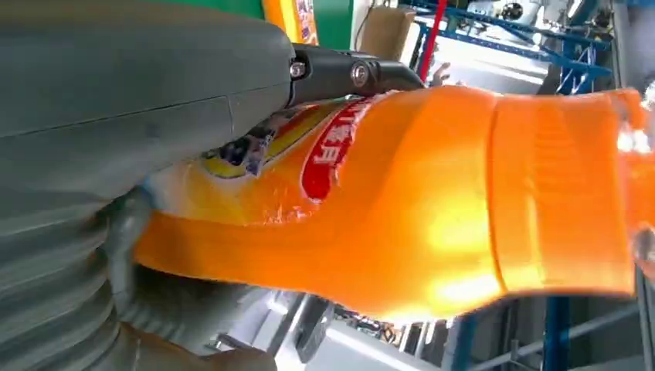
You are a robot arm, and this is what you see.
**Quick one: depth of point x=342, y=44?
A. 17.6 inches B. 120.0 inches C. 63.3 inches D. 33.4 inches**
D

